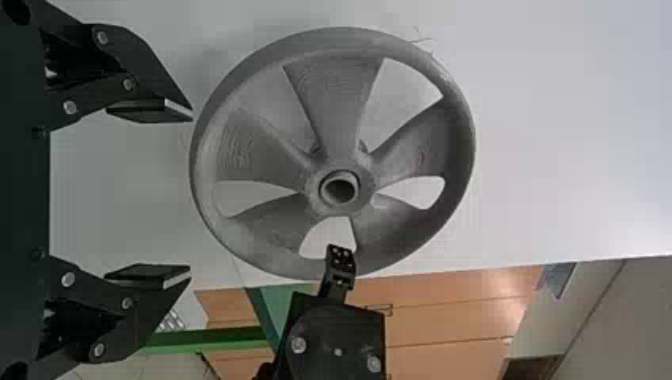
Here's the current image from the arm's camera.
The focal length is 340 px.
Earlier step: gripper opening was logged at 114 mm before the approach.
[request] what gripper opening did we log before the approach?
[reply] 114 mm
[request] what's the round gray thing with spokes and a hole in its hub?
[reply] a wheel
[request] Compute the depth of the spot at (604, 323) in camera coordinates. (in cm) Roughly is fine.
[reply] 199
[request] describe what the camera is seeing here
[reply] A gray five-spoke wheel sits against a white surface, with black gripper fingers at the left, another black robotic part below it, and orange-brown panels and a green frame in the background.
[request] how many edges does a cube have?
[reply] 12 edges
[request] Depth check: which is nearer the camera, the spot at (526, 148) or the wheel at (336, 103)?
[reply] wheel at (336, 103)
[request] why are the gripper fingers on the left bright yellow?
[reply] They aren't yellow, the gripper fingers on the left are black.
